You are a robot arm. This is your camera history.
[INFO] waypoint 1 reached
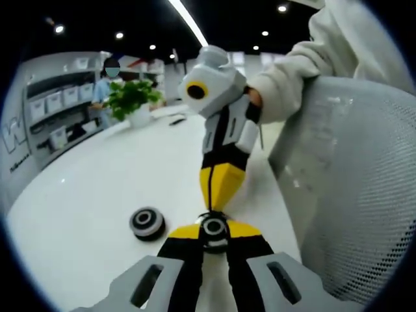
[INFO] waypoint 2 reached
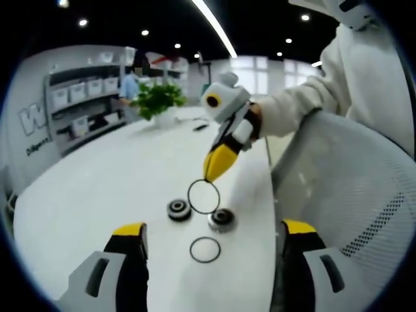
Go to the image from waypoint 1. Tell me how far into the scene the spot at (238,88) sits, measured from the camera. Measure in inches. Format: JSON {"result_in": 5.6}
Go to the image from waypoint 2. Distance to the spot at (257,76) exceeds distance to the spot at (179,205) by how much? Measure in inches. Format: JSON {"result_in": 142.0}
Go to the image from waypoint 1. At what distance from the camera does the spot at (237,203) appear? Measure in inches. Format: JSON {"result_in": 6.7}
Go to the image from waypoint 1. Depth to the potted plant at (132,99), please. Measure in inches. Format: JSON {"result_in": 24.0}
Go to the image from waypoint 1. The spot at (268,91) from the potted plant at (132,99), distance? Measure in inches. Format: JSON {"result_in": 27.7}
